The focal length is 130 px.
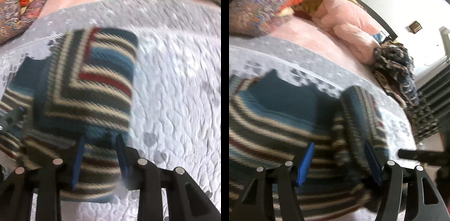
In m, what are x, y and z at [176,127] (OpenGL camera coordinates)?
(0.110, -0.028, -0.189)

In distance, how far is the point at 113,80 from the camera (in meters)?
0.159

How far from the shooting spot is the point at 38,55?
301 millimetres

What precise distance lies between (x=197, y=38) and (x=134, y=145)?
0.874 feet

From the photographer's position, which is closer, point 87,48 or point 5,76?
point 87,48

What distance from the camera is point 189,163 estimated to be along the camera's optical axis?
172mm

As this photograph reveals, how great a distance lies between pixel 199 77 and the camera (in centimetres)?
19.0

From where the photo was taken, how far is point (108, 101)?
0.155m

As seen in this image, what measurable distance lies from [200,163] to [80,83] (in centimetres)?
23.2

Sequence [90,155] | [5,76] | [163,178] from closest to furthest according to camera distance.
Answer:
[163,178] → [90,155] → [5,76]

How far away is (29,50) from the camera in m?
0.322

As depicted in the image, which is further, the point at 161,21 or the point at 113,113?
the point at 161,21

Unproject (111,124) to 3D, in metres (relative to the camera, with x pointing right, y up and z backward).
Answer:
(0.001, -0.017, -0.154)

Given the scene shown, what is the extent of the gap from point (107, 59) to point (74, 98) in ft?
0.220

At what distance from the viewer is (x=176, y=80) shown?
0.201 metres

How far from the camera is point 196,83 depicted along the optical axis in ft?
0.622

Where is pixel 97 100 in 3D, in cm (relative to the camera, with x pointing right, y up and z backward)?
(-1.5, 1.1, -15.2)

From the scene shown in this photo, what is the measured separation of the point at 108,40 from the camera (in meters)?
0.161

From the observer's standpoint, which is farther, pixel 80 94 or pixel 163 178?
pixel 80 94

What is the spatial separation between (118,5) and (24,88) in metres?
0.340

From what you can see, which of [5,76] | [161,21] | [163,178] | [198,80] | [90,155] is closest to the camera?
[163,178]

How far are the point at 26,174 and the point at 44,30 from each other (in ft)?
1.438

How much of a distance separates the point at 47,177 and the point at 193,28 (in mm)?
357
